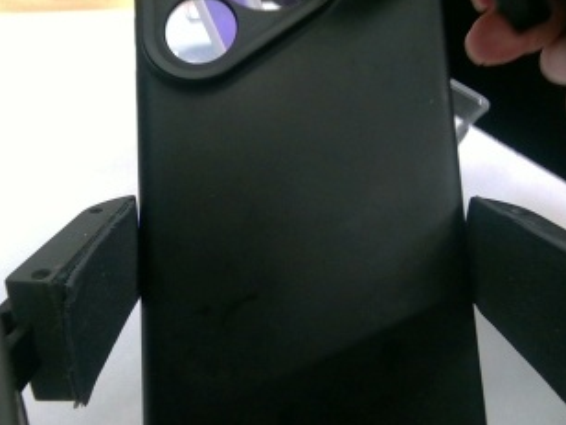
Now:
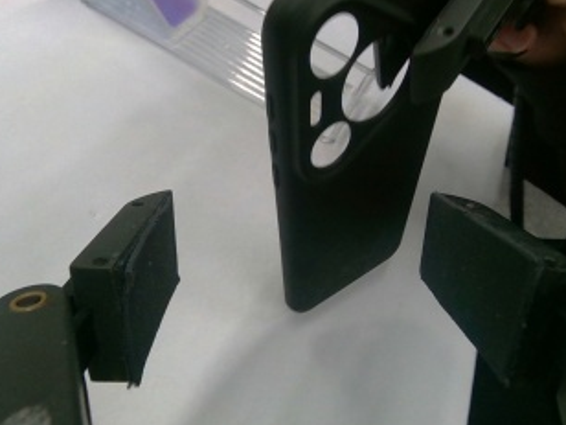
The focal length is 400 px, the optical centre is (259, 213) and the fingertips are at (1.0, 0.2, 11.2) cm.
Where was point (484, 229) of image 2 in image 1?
[538, 238]
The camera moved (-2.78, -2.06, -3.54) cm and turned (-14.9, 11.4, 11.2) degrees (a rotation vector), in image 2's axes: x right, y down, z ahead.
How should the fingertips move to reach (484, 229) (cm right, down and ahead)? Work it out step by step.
Match in image 1: (538, 238)
Lens distortion: small
With the camera's turn undone = (538, 238) rotated by (14.9, -11.4, -11.2) degrees = (430, 92)
Disparity in y = 92 - 229 = -137 px
Pixels from centre = 92 - 213 = -121 px
Depth = (focal length * move down - pixels from centre * move ahead) / disparity = (400 * (-2.06) - (-121) * (-3.54)) / (-137) = (-824 - 428.34) / (-137) = -1252.34 / (-137) = 9.1 cm
Right of the camera = (x - centre x) * depth / focal length = (484 - 259) * 9.1 / 400 = 5.1 cm
Down from the camera = (y - centre y) * depth / focal length = (229 - 213) * 9.1 / 400 = 0.4 cm
Offset = (right, down, depth) - fingertips = (5.1, 0.4, 9.1) - (1.0, 0.2, 11.2) = (4.1, 0.2, -2.1) cm
Is that point where the fingertips would close? maybe
